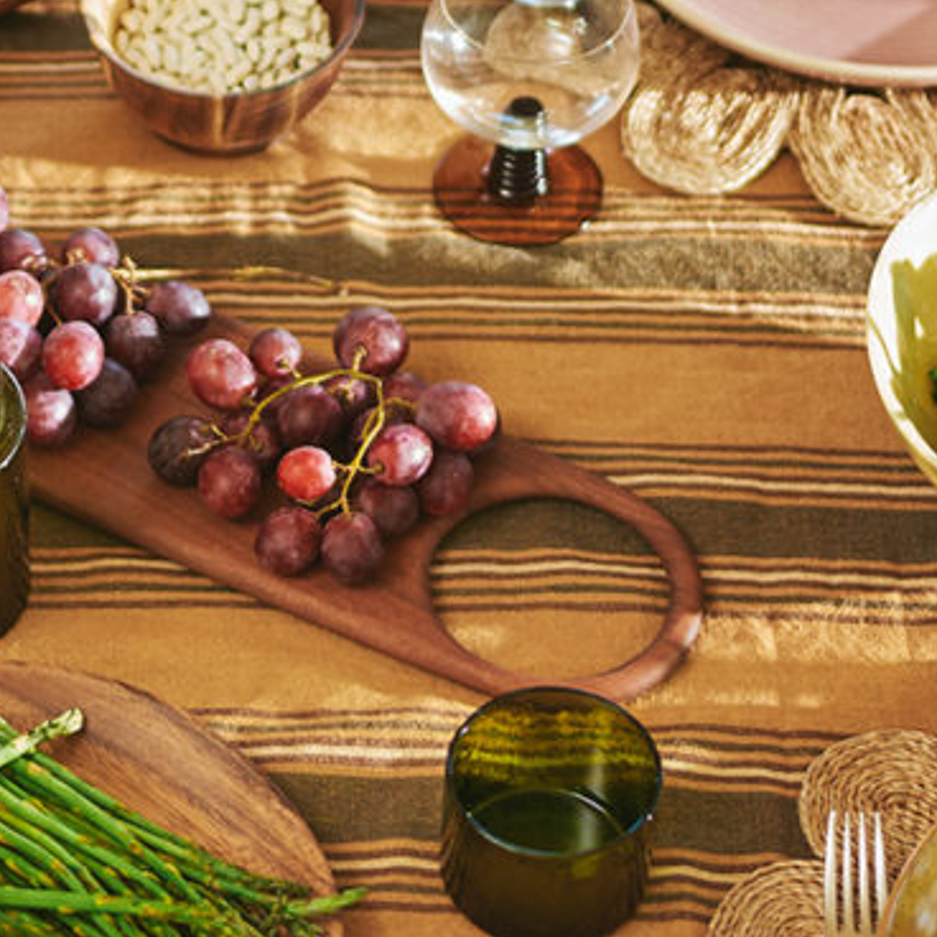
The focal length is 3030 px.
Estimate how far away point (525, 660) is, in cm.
126.5
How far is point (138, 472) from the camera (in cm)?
132.1
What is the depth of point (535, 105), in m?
1.411
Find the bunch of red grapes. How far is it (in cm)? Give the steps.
Position in the image: (324, 444)
Opposite edges: (151, 436), (482, 446)
Size in pixels = √((482 − 151)² + (446 − 436)²) = 331 px
Physical size ≈ 14.2 cm
Depth = focal length × physical size ÷ size in pixels = 3030 × 14.2 ÷ 331 = 130.0 cm
